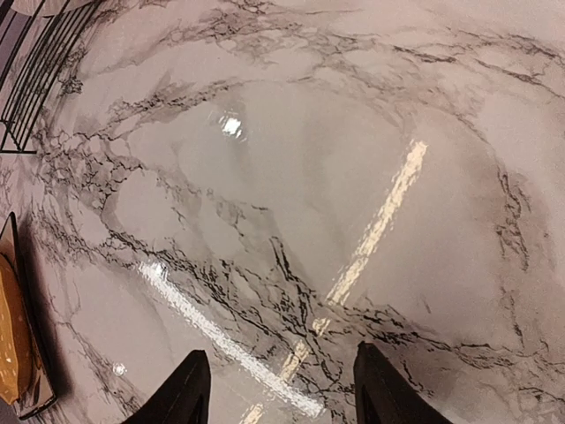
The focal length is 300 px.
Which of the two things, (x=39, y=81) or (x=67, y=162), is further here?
(x=39, y=81)

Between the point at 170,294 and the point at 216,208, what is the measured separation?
0.186ft

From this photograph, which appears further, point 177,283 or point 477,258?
point 177,283

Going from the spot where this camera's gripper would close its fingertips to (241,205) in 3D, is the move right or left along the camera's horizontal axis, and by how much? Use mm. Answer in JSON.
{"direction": "left", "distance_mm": 19}

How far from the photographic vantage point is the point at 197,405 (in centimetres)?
7.9

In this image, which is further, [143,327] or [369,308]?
[143,327]

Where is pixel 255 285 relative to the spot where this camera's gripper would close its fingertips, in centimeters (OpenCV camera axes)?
(-1.2, -1.6, 4.5)

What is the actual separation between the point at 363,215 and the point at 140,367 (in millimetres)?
165

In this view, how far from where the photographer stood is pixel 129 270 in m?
0.178

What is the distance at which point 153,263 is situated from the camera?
16.9cm

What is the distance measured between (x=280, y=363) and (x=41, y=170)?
315mm

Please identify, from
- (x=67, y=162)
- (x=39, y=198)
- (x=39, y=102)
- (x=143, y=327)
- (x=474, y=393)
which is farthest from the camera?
(x=39, y=102)

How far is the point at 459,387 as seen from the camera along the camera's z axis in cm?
9.5

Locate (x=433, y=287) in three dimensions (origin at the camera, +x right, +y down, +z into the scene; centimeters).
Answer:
(6.2, 3.1, 10.7)

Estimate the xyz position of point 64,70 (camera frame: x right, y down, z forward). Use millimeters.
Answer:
(-254, -168, 279)

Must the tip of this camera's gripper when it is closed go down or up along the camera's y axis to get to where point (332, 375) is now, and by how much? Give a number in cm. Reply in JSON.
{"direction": "down", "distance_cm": 2.1}

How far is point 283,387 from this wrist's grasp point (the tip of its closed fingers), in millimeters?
46

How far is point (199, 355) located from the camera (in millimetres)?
86

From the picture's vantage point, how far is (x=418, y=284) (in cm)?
10.9

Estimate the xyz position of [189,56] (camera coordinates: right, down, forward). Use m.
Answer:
(-0.057, -0.102, 0.180)

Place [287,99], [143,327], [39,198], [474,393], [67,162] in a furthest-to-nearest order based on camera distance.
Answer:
1. [39,198]
2. [67,162]
3. [143,327]
4. [287,99]
5. [474,393]

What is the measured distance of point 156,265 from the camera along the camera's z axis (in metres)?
0.167

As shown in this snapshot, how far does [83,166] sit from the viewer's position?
21.9 cm

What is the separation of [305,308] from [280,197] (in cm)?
5.1

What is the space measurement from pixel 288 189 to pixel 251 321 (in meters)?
0.064

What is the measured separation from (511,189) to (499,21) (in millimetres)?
86

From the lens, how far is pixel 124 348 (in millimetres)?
174
